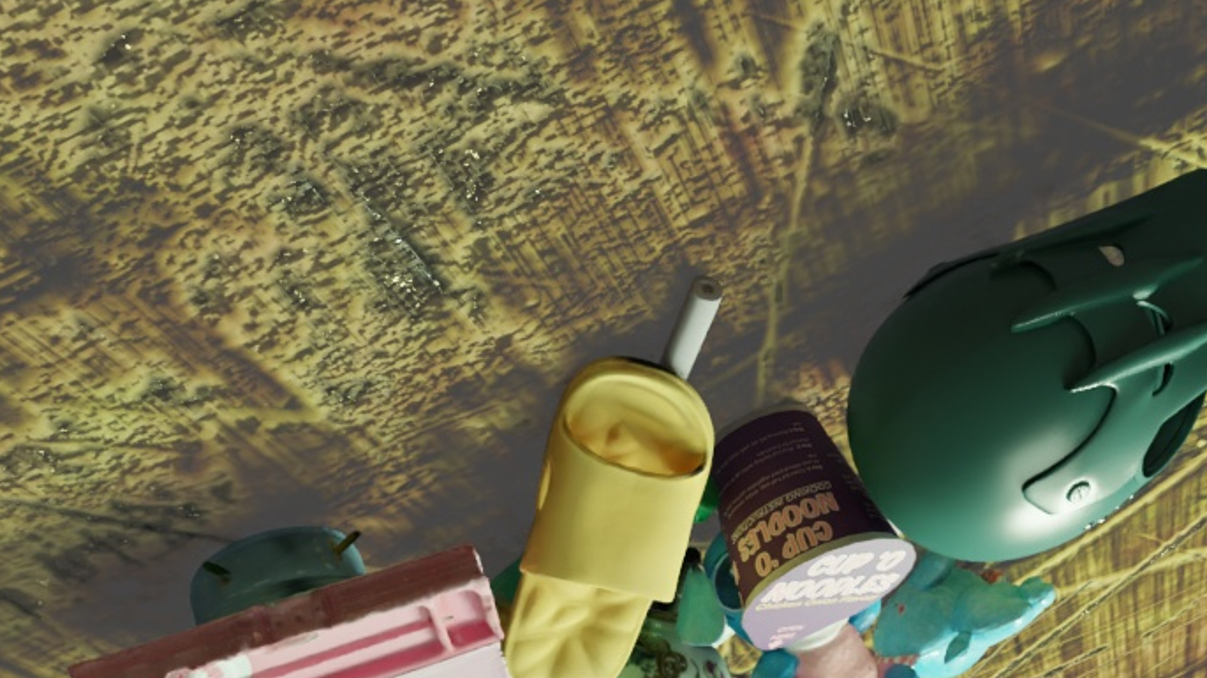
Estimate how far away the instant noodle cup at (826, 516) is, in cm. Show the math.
Edge pixels: (720, 440), (854, 615)
Real size ≈ 14.7 cm
Size in the image = √((854 - 720)² + (615 - 440)²) = 220 px
Focal length ≈ 1620 px
Depth = focal length × real size / size in the image = 1620 × 14.7 / 220 = 108.2 cm
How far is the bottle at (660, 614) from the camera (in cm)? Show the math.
Edge pixels: (493, 595), (717, 507)
Real size ≈ 16.1 cm
Size in the image = √((717 - 493)² + (595 - 507)²) = 241 px
Depth = focal length × real size / size in the image = 1620 × 16.1 / 241 = 108.2 cm
